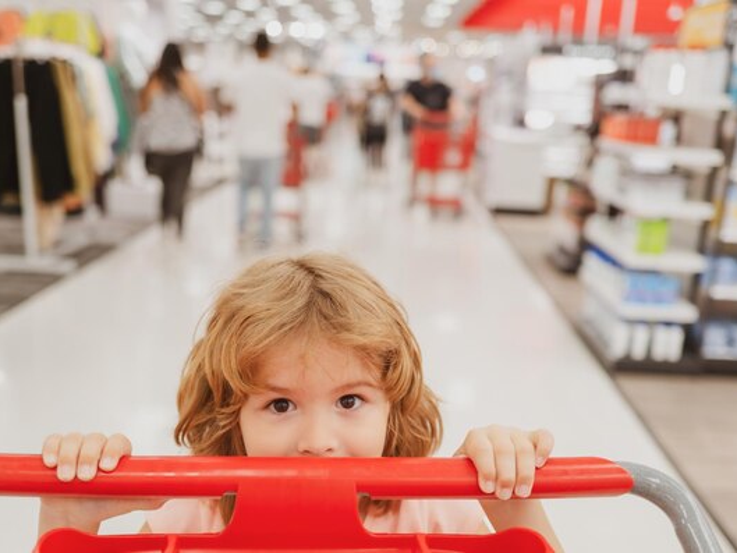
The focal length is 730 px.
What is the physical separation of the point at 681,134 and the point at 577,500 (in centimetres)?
270

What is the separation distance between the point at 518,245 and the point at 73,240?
443 cm

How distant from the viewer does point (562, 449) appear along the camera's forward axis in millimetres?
3320

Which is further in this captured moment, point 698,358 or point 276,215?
point 276,215

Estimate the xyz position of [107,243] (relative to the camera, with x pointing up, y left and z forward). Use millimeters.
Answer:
(315, 2454, 6844)

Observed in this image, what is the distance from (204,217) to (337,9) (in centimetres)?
2237

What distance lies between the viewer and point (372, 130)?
11.9 meters

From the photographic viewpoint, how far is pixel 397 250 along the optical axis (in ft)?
23.6

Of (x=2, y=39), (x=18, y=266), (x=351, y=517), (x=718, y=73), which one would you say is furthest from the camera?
(x=2, y=39)

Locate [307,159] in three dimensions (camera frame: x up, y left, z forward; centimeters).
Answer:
(185, 97, 1160)

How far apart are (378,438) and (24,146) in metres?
5.11

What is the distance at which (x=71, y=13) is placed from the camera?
22.3 feet

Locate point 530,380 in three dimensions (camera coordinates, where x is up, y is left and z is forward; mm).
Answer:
(-577, -891, 4091)

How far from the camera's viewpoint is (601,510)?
2.79 metres

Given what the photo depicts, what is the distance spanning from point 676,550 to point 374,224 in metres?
6.12

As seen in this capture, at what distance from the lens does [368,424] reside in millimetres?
1087

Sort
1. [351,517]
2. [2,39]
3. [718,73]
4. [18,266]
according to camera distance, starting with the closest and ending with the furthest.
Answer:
1. [351,517]
2. [718,73]
3. [18,266]
4. [2,39]

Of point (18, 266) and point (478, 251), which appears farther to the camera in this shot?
point (478, 251)

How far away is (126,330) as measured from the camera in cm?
458

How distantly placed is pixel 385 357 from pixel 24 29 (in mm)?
6712

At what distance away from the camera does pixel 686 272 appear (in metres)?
4.45

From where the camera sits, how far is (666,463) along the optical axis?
10.7ft
